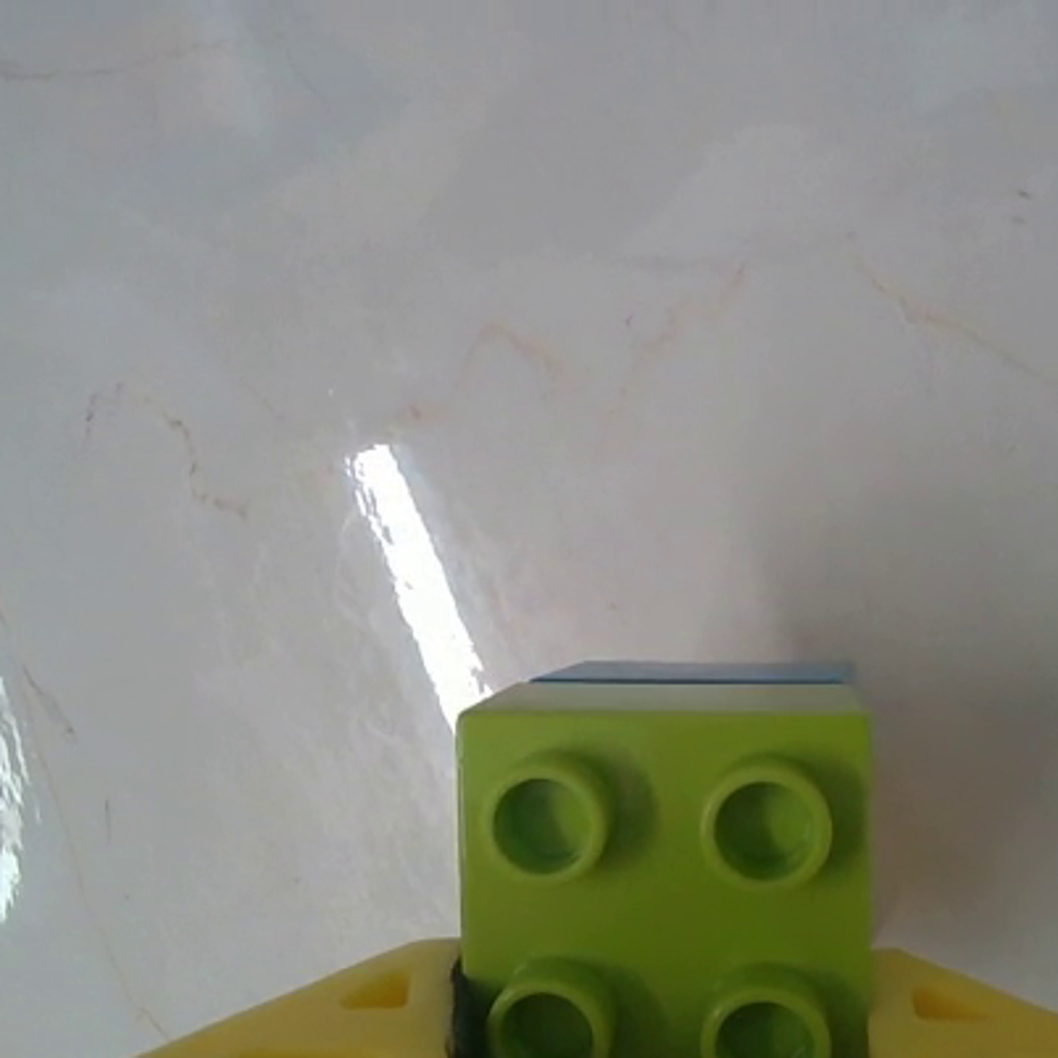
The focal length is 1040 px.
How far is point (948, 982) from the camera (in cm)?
8.3
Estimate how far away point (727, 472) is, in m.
0.154
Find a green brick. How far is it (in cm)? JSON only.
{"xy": [669, 861], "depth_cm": 7.5}
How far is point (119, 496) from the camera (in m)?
0.179
